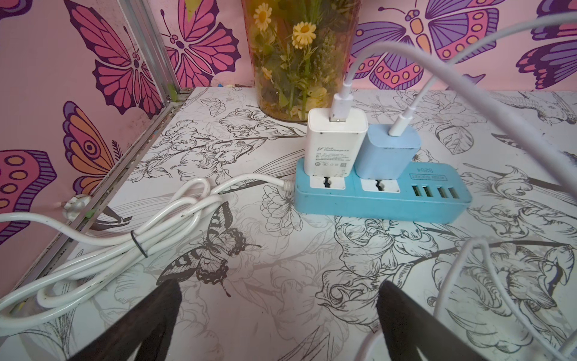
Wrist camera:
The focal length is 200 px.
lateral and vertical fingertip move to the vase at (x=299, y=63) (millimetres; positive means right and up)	[26, 93]
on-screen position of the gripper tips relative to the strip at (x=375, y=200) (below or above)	below
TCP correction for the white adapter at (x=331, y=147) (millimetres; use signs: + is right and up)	[44, 31]
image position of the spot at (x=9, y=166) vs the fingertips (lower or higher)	higher
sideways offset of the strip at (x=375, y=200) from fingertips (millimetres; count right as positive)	90
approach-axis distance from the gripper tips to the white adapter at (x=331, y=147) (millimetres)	102
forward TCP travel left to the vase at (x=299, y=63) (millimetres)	225
